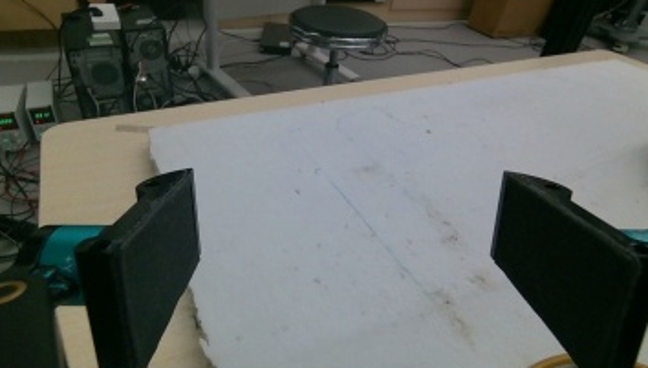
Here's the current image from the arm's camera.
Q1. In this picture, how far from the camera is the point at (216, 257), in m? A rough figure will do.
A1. Approximately 0.27 meters

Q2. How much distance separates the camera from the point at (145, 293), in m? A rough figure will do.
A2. Approximately 0.07 meters

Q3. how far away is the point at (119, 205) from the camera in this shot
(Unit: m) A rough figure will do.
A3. Approximately 0.32 meters

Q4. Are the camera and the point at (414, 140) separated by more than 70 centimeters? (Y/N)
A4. N

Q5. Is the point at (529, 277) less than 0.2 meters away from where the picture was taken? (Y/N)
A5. Y

